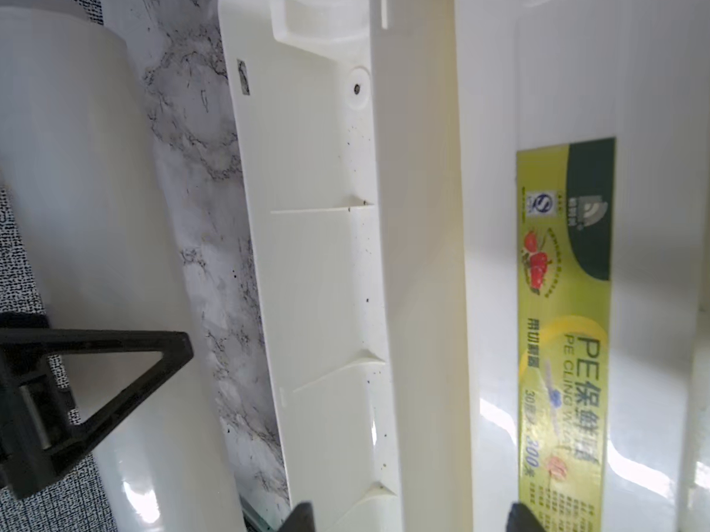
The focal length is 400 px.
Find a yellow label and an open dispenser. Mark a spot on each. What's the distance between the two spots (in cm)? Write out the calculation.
Yellow label: pixel (564, 329), depth ≈ 13.3 cm
Open dispenser: pixel (327, 269), depth ≈ 21.8 cm
Difference in the image plane ≈ 10.2 cm
Depth difference = 21.8 - 13.3 = 8.5 cm
Distance = √(difference in the image plane² + depth difference²) = √(10.2² + 8.5²) = 13.3 cm
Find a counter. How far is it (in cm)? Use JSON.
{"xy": [204, 115], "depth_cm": 32.2}
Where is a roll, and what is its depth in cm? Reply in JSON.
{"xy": [106, 269], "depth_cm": 20.5}
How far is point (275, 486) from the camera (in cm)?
36.1
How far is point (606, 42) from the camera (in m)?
0.109
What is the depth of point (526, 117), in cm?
12.5
